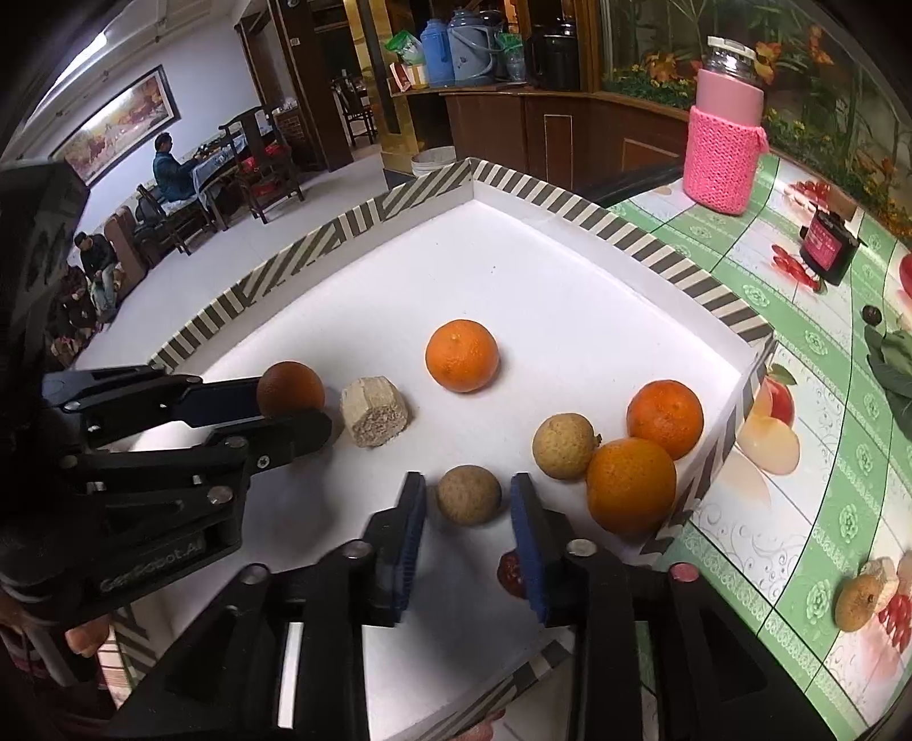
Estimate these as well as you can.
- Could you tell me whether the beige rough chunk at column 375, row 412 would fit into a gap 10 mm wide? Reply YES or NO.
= NO.
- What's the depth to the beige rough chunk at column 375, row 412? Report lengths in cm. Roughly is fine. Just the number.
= 13
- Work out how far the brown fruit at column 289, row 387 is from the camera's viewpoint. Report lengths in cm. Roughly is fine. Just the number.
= 13
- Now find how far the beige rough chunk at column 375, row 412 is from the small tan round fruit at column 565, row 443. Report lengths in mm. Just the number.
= 69
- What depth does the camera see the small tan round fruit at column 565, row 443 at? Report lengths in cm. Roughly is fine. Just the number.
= 12
